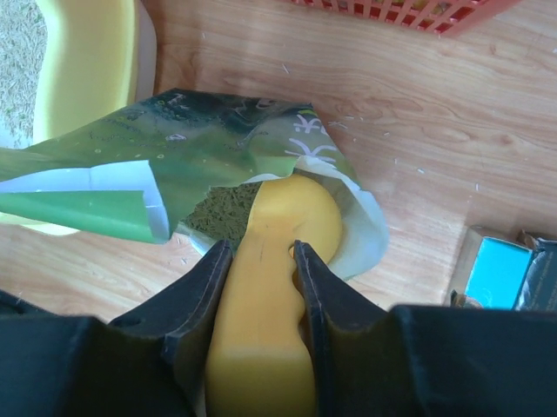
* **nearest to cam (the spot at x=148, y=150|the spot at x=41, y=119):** The spot at x=148, y=150.
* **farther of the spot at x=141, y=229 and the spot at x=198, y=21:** The spot at x=198, y=21.
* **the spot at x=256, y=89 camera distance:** 15.7 inches.
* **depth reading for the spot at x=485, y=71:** 13.9 inches.
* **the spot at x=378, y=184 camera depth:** 15.2 inches.
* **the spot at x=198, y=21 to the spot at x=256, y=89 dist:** 3.9 inches.
